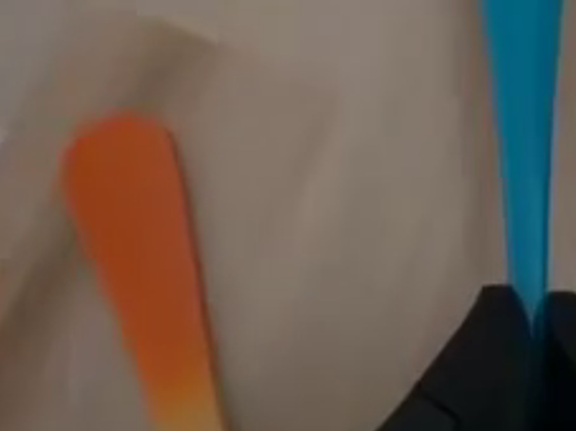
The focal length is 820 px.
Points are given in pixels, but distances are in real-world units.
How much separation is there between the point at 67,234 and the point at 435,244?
5.4 cm

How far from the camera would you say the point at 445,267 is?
124mm

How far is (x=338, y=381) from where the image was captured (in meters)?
0.121

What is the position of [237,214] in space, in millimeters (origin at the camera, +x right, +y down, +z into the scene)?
(-7, 0, 129)

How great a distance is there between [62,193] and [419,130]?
0.055m

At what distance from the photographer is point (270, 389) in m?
0.121

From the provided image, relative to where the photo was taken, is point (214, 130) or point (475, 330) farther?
point (214, 130)

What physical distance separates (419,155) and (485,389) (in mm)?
61

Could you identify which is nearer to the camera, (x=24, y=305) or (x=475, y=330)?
(x=475, y=330)

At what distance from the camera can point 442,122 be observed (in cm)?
13.1

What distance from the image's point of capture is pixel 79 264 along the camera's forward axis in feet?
0.419

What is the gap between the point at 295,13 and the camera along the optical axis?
0.138 m

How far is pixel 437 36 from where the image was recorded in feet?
0.444

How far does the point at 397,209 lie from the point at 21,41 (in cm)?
6.4

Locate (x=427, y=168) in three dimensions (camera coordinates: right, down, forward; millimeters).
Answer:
(22, -7, 129)

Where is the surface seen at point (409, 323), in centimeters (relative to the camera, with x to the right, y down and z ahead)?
(1.8, 1.6, 12.2)

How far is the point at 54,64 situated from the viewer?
5.39 inches

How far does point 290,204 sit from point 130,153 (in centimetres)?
2.5

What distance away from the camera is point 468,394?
0.073 meters
